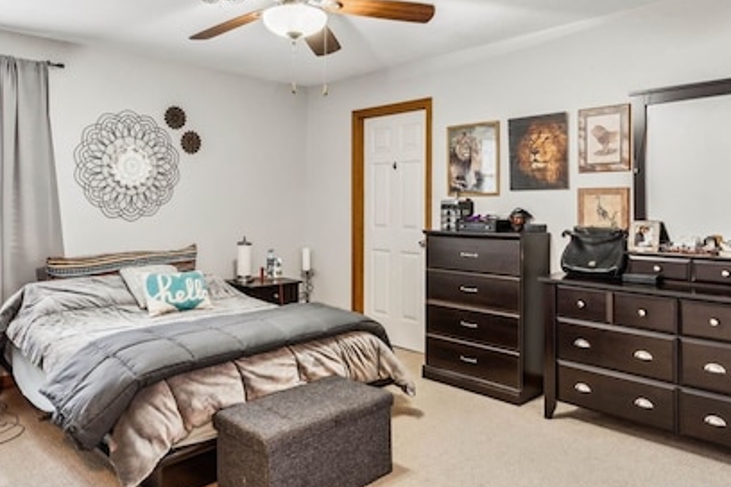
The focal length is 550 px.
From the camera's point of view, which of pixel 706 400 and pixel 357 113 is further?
pixel 357 113

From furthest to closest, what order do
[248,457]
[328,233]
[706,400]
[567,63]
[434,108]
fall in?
1. [328,233]
2. [434,108]
3. [567,63]
4. [706,400]
5. [248,457]

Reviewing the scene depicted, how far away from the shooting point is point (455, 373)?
4155mm

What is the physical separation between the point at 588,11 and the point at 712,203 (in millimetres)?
1371

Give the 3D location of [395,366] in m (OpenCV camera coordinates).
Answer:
(0.16, 0.74, 3.47)

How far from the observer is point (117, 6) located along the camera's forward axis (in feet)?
10.3

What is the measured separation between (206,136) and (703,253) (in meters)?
3.73

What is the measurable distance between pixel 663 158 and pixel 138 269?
353 cm

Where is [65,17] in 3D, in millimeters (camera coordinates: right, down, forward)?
(-1939, -1463, 3305)

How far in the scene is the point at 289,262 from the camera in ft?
18.5

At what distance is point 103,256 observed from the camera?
3.99m

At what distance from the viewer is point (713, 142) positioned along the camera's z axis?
339cm

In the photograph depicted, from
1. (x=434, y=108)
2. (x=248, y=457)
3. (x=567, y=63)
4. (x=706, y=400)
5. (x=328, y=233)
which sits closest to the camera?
(x=248, y=457)

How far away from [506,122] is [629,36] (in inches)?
38.6

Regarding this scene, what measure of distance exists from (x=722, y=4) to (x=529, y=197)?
1.61 metres

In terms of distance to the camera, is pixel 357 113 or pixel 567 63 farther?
pixel 357 113

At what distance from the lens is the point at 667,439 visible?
10.9 ft

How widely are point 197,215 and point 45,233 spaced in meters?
1.31

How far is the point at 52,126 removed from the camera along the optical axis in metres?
3.80

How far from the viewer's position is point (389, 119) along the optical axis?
5112 millimetres

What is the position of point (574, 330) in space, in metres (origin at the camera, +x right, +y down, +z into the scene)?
(1.21, 0.50, 3.47)

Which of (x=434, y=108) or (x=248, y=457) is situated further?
(x=434, y=108)

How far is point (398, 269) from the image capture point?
5142 mm
